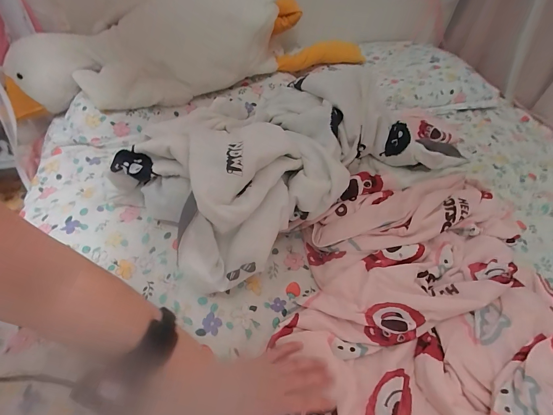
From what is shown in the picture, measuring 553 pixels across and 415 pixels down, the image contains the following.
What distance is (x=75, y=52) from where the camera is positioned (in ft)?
2.54

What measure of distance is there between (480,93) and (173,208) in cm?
100.5

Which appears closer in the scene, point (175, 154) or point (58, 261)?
point (58, 261)

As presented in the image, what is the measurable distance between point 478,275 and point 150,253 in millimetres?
597

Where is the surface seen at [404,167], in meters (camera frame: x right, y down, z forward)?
(0.298, -0.094, 0.696)

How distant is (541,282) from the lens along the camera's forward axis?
55.7 cm

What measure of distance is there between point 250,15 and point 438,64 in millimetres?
630

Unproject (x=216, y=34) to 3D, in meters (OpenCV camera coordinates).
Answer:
(-0.167, -0.480, 0.826)

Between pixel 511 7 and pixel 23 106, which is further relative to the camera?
pixel 511 7

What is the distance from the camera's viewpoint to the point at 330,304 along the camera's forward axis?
48.6cm

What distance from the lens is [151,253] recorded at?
0.56 meters

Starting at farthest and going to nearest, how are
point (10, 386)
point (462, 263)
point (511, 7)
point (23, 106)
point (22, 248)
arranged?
point (511, 7) > point (23, 106) > point (462, 263) > point (10, 386) > point (22, 248)

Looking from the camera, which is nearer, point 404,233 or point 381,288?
point 381,288

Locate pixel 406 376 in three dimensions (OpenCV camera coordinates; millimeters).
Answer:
(192, 249, 438)

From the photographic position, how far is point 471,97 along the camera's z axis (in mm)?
964

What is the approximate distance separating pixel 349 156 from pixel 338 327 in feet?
1.05

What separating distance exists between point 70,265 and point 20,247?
0.04 meters

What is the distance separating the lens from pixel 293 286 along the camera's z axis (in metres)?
0.54

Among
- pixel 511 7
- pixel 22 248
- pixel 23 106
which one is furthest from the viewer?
pixel 511 7

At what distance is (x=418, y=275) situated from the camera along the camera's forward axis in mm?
511

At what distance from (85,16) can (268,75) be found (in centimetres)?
57.7

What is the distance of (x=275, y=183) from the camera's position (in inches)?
19.93

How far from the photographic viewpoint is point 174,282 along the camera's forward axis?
1.745 feet
